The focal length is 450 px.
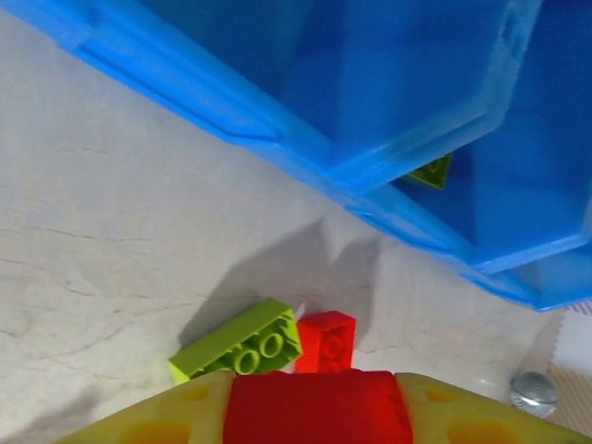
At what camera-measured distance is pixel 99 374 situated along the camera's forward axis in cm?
19.7

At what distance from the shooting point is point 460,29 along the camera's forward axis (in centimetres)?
16.7

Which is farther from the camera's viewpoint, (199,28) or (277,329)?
(277,329)

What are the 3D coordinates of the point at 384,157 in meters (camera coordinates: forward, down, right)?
(0.179, -0.026, 0.035)

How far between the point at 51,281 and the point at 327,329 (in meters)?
0.14

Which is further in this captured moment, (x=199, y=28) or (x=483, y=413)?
(x=199, y=28)

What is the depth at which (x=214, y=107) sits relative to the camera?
162 millimetres

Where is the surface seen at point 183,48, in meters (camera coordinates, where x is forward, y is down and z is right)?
(0.140, -0.053, -0.035)

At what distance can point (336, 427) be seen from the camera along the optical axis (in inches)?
2.94

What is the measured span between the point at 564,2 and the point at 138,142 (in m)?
0.30

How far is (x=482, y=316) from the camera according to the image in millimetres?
451

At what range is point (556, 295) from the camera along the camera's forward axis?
15.22 inches

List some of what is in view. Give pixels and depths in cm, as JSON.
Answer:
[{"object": "red brick", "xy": [317, 429], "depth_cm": 7.5}]

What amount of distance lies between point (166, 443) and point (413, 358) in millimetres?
334

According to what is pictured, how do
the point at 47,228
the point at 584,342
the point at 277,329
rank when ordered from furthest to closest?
1. the point at 584,342
2. the point at 277,329
3. the point at 47,228

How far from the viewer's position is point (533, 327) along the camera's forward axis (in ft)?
1.85

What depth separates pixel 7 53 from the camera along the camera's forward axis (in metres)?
0.16
